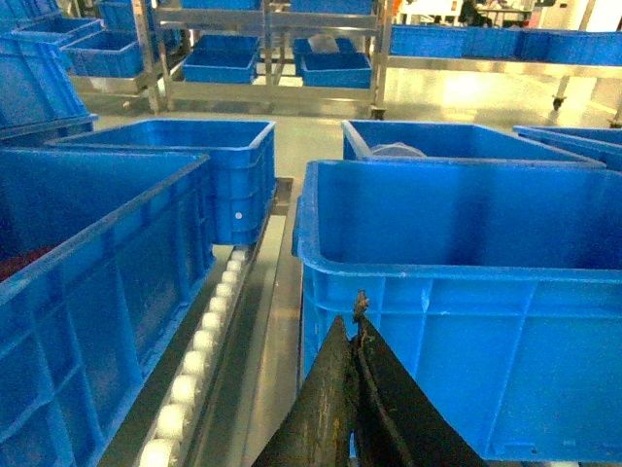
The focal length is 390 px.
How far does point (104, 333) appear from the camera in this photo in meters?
0.299

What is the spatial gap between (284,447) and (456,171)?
52.5cm

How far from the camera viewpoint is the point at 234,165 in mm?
597

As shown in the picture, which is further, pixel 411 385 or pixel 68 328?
pixel 68 328

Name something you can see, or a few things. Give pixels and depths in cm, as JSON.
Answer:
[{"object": "roller rail", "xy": [199, 341], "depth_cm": 43.9}]

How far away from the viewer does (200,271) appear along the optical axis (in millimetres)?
538

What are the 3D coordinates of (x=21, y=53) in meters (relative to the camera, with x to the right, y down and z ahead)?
(-0.617, -0.390, 0.803)

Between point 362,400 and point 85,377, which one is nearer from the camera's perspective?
point 362,400

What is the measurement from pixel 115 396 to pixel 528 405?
32.1 centimetres

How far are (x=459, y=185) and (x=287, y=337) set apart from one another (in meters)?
0.315

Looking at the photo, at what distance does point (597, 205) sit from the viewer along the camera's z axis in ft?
1.791

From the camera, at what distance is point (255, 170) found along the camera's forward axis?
2.090 ft

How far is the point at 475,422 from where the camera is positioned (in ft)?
0.931

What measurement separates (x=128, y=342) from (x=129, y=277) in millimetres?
56

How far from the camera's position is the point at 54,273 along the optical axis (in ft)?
0.777

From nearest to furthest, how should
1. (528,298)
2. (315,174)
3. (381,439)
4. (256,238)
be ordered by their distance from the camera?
(381,439) < (528,298) < (315,174) < (256,238)

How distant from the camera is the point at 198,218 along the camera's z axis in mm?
515

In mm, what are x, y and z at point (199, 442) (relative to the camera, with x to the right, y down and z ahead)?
(-113, 187, 362)
